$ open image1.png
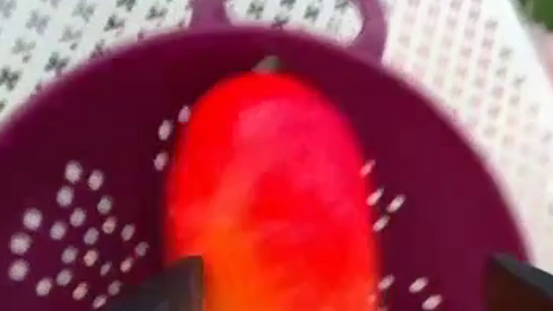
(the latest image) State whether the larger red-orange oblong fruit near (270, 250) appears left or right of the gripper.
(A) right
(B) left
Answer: B
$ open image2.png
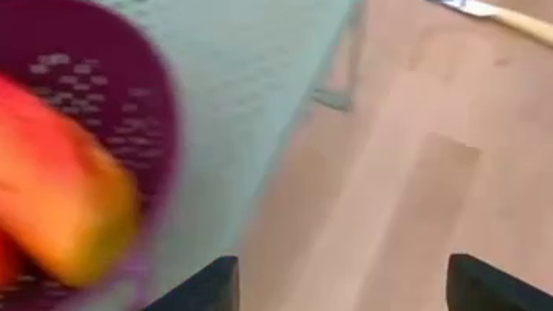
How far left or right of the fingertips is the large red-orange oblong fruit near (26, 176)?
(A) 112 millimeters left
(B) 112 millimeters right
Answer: A
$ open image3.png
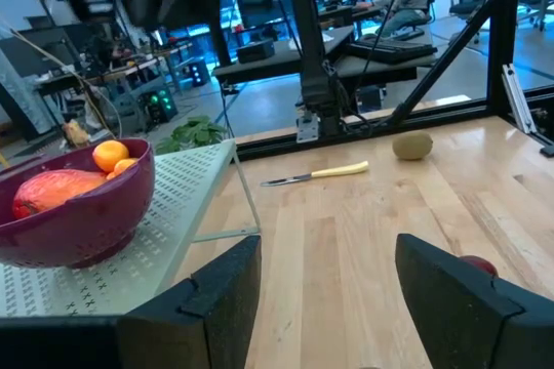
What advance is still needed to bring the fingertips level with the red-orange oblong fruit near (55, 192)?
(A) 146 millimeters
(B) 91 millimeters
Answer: A
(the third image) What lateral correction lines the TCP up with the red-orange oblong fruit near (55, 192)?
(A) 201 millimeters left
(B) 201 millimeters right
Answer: A
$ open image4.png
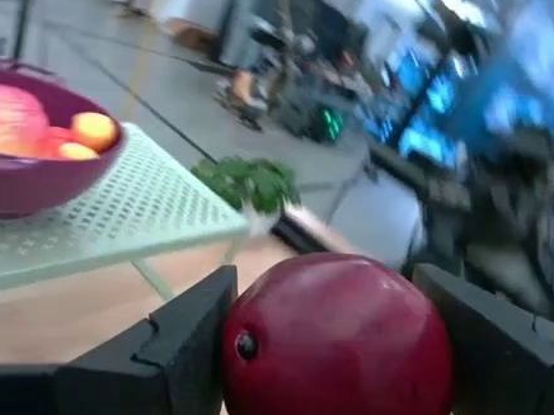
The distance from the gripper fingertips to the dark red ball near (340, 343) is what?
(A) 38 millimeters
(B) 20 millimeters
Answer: A
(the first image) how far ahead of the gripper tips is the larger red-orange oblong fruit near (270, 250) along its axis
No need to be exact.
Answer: 9 millimeters
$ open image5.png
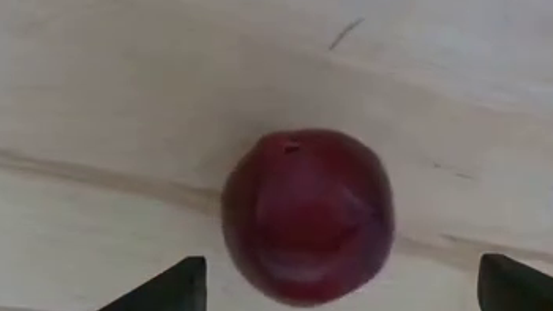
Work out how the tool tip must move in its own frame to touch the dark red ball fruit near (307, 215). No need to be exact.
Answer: 7 millimeters left, then 6 millimeters up, then 17 millimeters forward
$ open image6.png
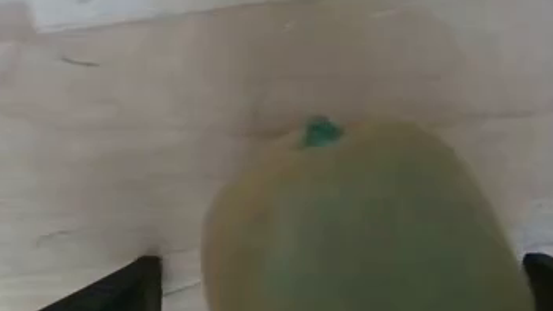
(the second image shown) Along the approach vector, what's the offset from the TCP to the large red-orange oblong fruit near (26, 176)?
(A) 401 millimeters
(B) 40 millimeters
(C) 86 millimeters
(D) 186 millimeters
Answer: C
